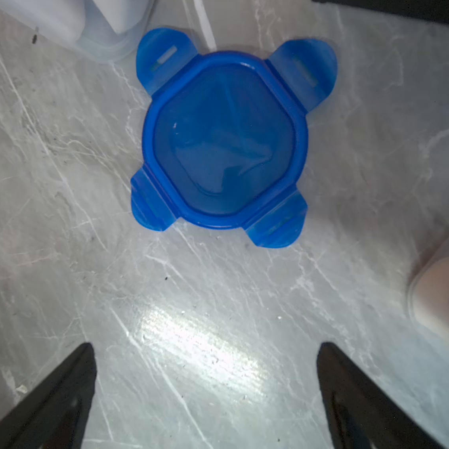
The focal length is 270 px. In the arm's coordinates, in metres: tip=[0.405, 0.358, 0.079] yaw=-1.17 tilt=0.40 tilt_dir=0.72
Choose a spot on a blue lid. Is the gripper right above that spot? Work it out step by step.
Blue lid: pixel (231, 103)
Spot straight below the gripper: (222, 287)
Offset right in the picture ≈ 0.005 m
Offset up in the picture ≈ 0.096 m
Picture right, in the arm's axes = (cos(yaw), sin(yaw)) = (cos(-1.17), sin(-1.17)) = (0.390, -0.921)
Picture up, in the arm's axes = (-sin(yaw), cos(yaw)) = (0.921, 0.390)
Move = offset right × picture right + offset up × picture up = 0.005 × (0.390, -0.921) + 0.096 × (0.921, 0.390) = (0.090, 0.033) m
Goal = tip + move = (0.405, 0.358) + (0.090, 0.033) = (0.495, 0.391) m
Distance to move = √(0.090² + 0.033²) = 0.096 m
Lined up (within 0.02 m)? 0.096 ≥ 0.02, so no
